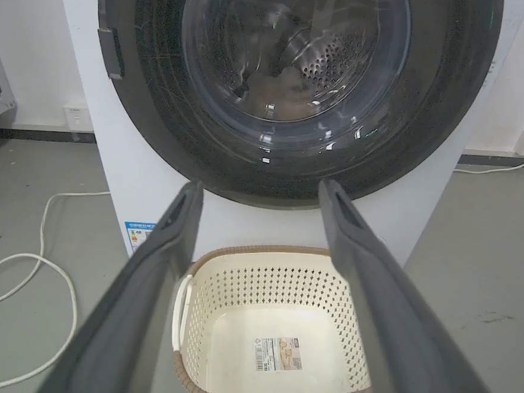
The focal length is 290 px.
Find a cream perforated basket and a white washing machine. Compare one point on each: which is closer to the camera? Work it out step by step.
Cream perforated basket: pixel (262, 306), depth ≈ 59.3 cm
White washing machine: pixel (281, 74), depth ≈ 46.1 cm
Comparison: 46.1 < 59.3
Closer: white washing machine
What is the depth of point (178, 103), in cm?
43.0
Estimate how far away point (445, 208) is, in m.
0.910
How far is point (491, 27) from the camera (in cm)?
33.3
